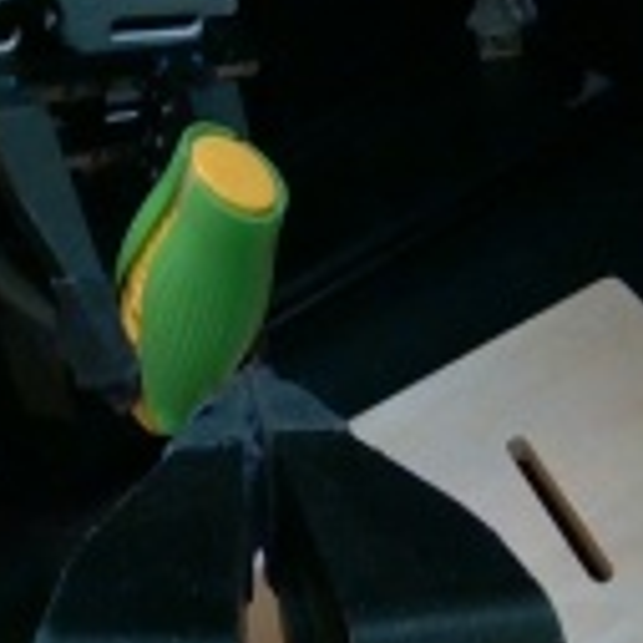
Work out whether the spot at pixel (189, 529) or the spot at pixel (407, 210) is the more distant one. Use a full sentence.
Between the spot at pixel (189, 529) and the spot at pixel (407, 210), the more distant from the lens is the spot at pixel (407, 210).
Work out whether the spot at pixel (392, 154) or the spot at pixel (367, 326) is the more distant one. Use a full sentence.
Between the spot at pixel (392, 154) and the spot at pixel (367, 326), the more distant from the lens is the spot at pixel (392, 154).
880 mm: is the spot at pixel (291, 306) farther than that from the camera?
No.
Straight-line distance, the spot at pixel (412, 275) to the spot at pixel (291, 306) (mm)? Use a full sentence.
From the spot at pixel (412, 275) to the spot at pixel (291, 306) it is 86 mm.
Guess how far the spot at pixel (382, 230) is from the lens. (Unit: mm) Use a full sentence.
The photo places the spot at pixel (382, 230) at a depth of 587 mm.
The spot at pixel (392, 154) to the spot at pixel (407, 210), how far (mm)? Use a full sentence.
The 3D distance between the spot at pixel (392, 154) and the spot at pixel (407, 210) comes to 106 mm.
What depth would a depth sensor at the camera report for the spot at pixel (412, 275) (mm)? Use a full sentence.
Looking through the camera, the spot at pixel (412, 275) is about 572 mm away.
